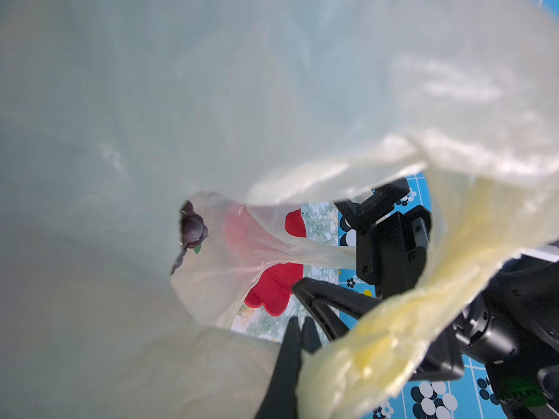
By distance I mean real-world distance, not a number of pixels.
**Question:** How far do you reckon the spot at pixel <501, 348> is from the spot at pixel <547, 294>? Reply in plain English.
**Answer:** That's roughly 2.1in.

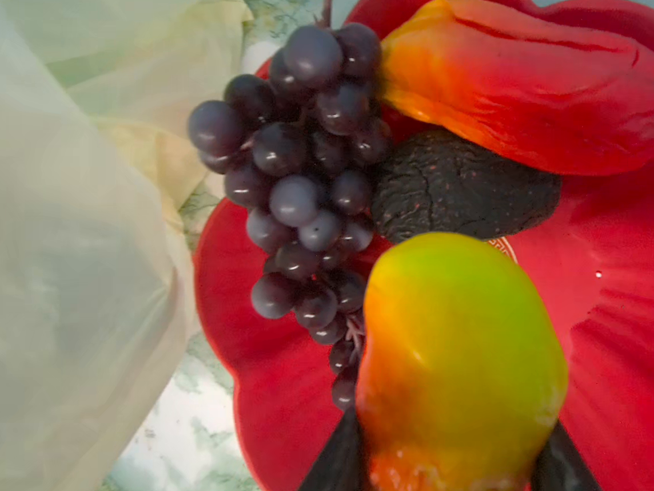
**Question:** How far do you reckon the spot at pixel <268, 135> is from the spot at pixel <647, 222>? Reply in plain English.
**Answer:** That's roughly 6.0in.

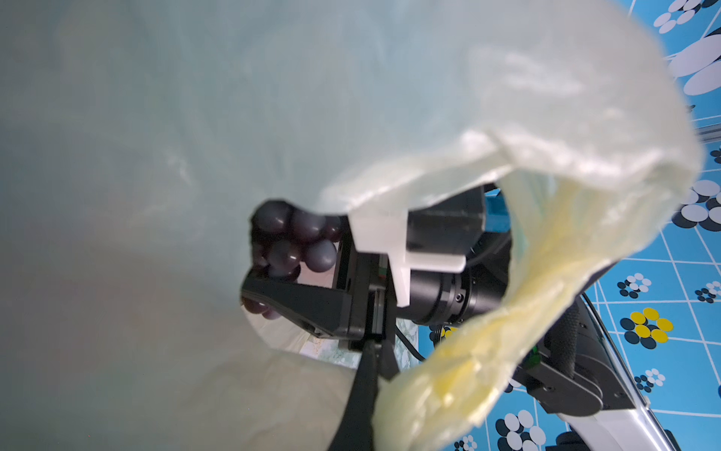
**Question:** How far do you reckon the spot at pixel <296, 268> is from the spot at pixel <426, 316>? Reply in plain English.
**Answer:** That's roughly 3.7in.

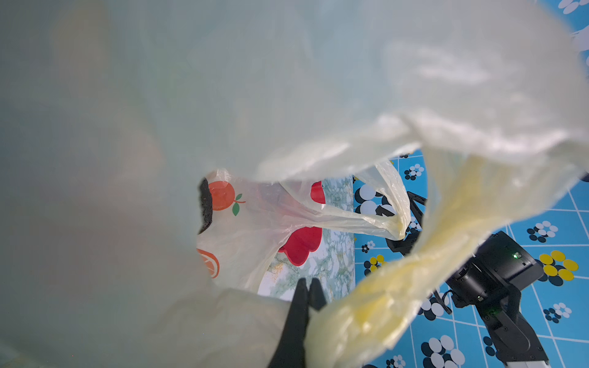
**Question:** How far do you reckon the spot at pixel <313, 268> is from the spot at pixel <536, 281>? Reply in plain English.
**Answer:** That's roughly 25.2in.

